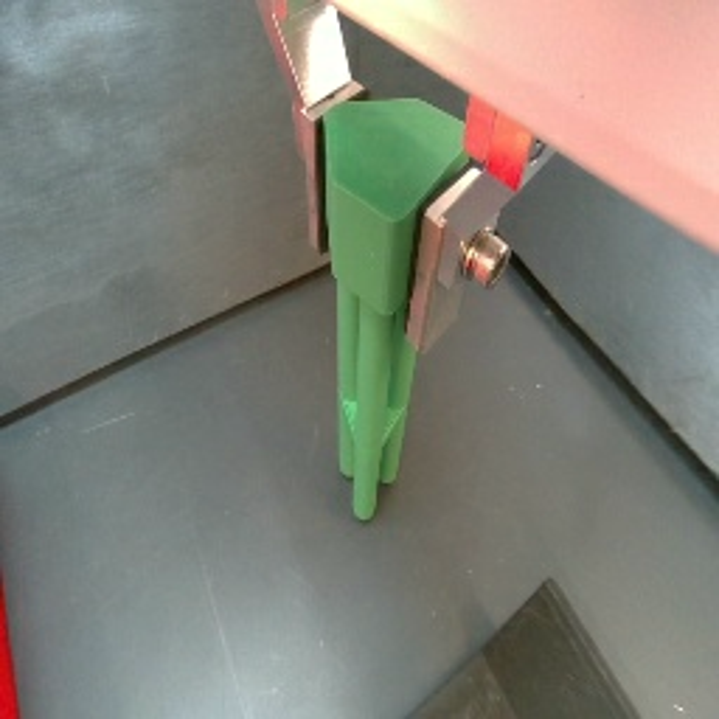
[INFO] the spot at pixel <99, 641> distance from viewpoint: 20.3 cm.
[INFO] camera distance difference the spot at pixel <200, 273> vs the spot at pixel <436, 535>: 5.9 cm.
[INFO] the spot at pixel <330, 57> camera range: 12.8 cm.
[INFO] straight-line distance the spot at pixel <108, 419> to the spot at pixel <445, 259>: 22.8 cm.
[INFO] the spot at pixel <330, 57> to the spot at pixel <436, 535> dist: 17.3 cm.
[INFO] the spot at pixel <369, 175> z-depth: 11.8 cm.
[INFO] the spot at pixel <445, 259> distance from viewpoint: 11.5 cm.
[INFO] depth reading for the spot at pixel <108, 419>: 26.1 cm.
